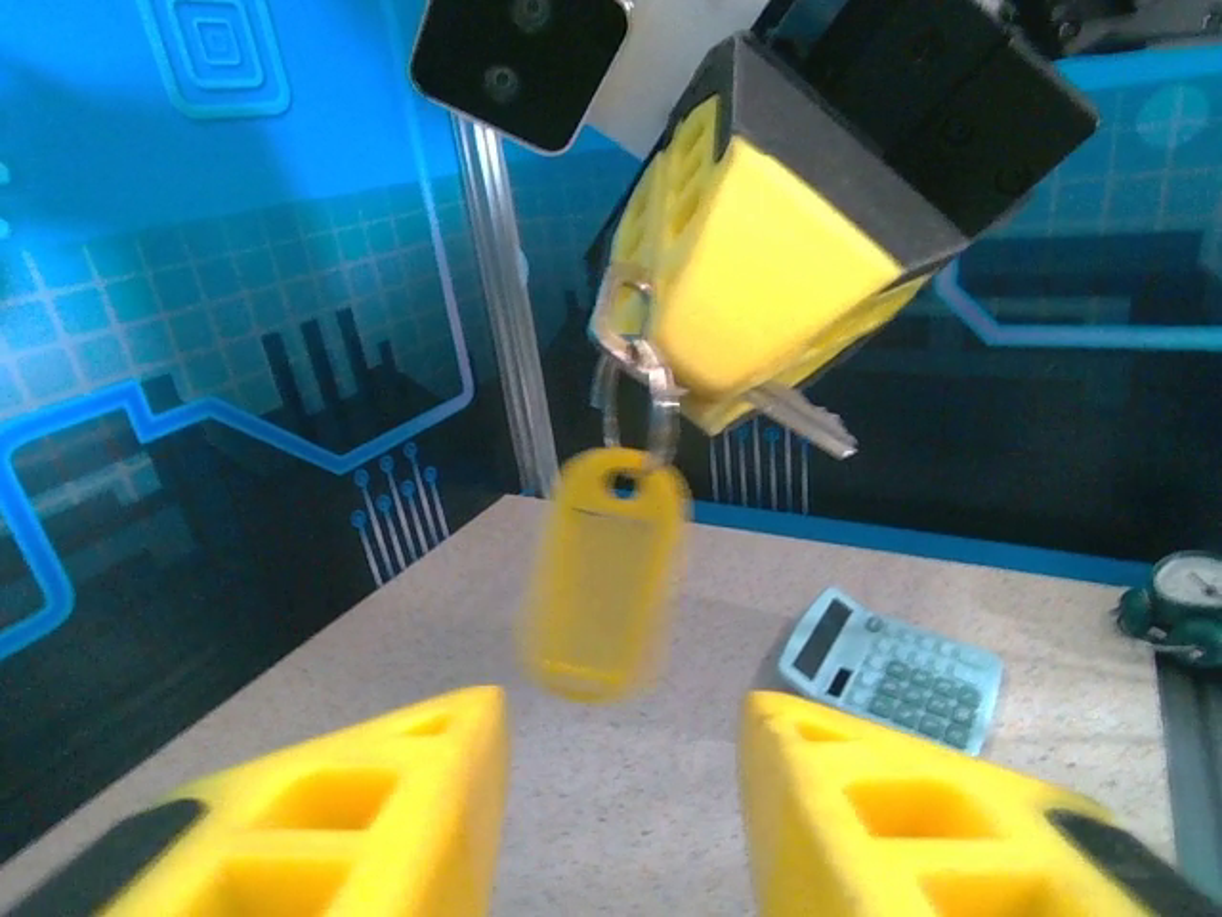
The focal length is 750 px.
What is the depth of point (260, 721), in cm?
63.4
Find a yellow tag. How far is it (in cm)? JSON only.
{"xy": [602, 575], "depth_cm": 13.7}
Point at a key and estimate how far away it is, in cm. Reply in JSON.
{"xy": [804, 421], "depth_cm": 12.9}
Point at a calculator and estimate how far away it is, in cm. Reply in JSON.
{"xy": [888, 667], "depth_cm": 56.2}
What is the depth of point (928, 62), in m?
0.144
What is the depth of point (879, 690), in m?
0.542
